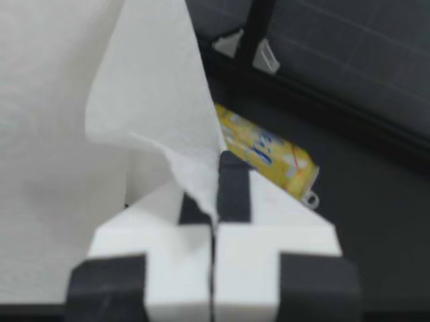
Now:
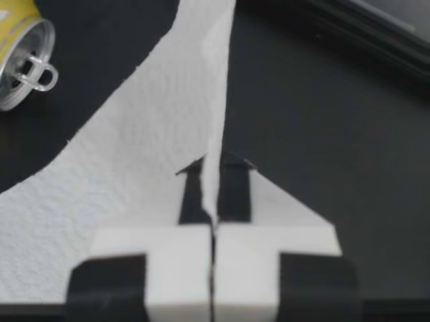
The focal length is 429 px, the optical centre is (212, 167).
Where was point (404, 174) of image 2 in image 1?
out of view
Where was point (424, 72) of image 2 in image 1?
out of view
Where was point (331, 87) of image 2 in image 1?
out of view
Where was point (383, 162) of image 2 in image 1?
out of view
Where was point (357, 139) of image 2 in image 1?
out of view
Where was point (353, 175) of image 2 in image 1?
out of view
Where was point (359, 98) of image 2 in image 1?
out of view
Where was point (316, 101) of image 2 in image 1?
out of view
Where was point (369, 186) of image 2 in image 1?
out of view
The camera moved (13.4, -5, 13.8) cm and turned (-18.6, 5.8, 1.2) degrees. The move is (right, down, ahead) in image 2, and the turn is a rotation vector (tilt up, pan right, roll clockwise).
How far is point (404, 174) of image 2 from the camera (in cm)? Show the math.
Same point in image 1: out of view, so can't triangulate
Estimated depth ~ 31.0 cm
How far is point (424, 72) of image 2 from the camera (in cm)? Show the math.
Same point in image 1: out of view, so can't triangulate
Estimated depth ~ 35.3 cm
